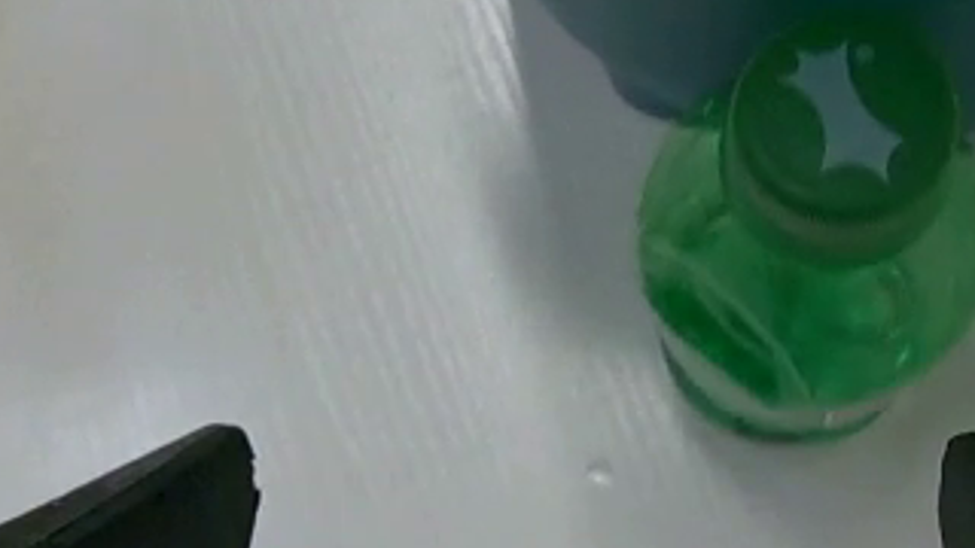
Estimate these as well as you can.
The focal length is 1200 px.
<question>fingertips to the small green bottle at x=821, y=269, forward component along the tool axis only in m? Just the number.</question>
<answer>0.044</answer>
<question>Within 0.05 metres, is the end effector aimed at the small green bottle at x=821, y=269?</question>
<answer>Yes</answer>
